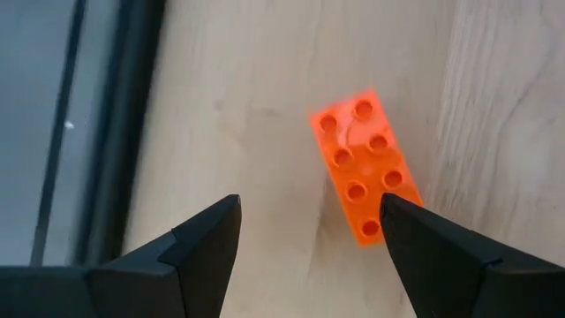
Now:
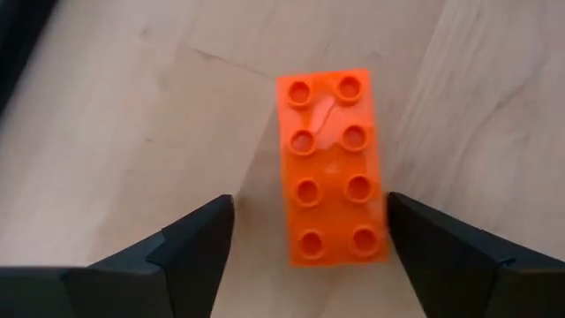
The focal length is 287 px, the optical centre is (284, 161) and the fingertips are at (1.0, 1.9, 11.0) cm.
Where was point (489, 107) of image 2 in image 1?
[511, 104]
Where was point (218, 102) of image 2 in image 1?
[287, 146]
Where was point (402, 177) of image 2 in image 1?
[449, 173]
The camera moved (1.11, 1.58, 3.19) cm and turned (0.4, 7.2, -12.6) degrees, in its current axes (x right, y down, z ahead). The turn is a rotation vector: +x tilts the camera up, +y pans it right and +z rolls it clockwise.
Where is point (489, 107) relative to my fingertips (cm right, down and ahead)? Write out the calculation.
In image 1: (511, 104)
Lens distortion: small
Without the rotation = (511, 104) rotated by (-0.4, -7.2, 12.6) degrees = (463, 154)
Parallax in y = 154 - 107 = 47 px
Pixels from centre = 154 - 161 = -7 px
Depth = (focal length × move down - pixels from centre × move ahead) / parallax = (287 × 1.58 - (-7) × 3.19) / 47 = (453.46 - (-22.33)) / 47 = 475.79 / 47 = 10.1 cm
Right of the camera = (x - centre x) × depth / focal length = (489 - 284) × 10.1 / 287 = 7.2 cm
Down from the camera = (y - centre y) × depth / focal length = (107 - 161) × 10.1 / 287 = -1.9 cm
Offset = (right, down, depth) - fingertips = (7.2, -1.9, 10.1) - (1.0, 1.9, 11.0) = (6.2, -3.8, -0.9) cm
Between the fingers? no
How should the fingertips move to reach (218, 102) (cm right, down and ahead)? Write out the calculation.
In image 1: (287, 146)
Lens distortion: small
Without the rotation = (287, 146) rotated by (-0.4, -7.2, 12.6) degrees = (254, 145)
Parallax in y = 145 - 102 = 43 px
Pixels from centre = 145 - 161 = -16 px
Depth = (focal length × move down - pixels from centre × move ahead) / parallax = (287 × 1.58 - (-16) × 3.19) / 43 = (453.46 - (-51.04)) / 43 = 504.5 / 43 = 11.7 cm
Right of the camera = (x - centre x) × depth / focal length = (218 - 284) × 11.7 / 287 = -2.7 cm
Down from the camera = (y - centre y) × depth / focal length = (102 - 161) × 11.7 / 287 = -2.4 cm
Offset = (right, down, depth) - fingertips = (-2.7, -2.4, 11.7) - (1.0, 1.9, 11.0) = (-3.7, -4.3, 0.7) cm
Between the fingers? no
